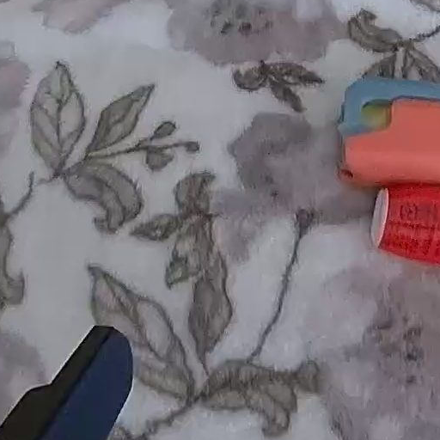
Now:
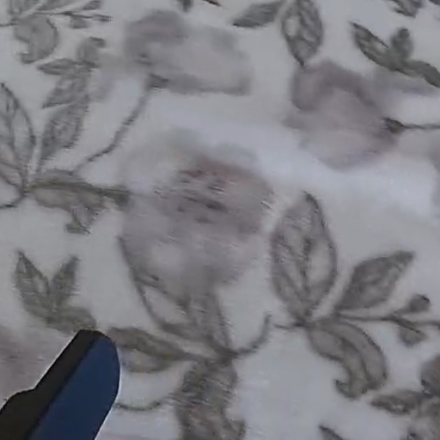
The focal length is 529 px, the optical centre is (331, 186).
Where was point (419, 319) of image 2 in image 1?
[166, 143]
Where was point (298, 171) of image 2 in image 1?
[46, 44]
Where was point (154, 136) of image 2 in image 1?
out of view
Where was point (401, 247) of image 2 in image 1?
[142, 83]
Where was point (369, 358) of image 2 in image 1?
[123, 191]
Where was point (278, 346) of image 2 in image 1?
[42, 199]
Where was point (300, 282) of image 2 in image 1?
[55, 137]
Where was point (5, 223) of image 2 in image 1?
out of view
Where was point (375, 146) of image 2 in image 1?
[110, 4]
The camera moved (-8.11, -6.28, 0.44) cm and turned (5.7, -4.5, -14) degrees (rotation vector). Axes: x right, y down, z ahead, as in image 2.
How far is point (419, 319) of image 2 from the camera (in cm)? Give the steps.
Same point in image 1: (166, 143)
Lens distortion: too large to triangulate
Depth by eye ≈ 20.3 cm
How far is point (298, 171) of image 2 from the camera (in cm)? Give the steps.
Same point in image 1: (46, 44)
Lens distortion: too large to triangulate
Depth by eye ≈ 22.0 cm
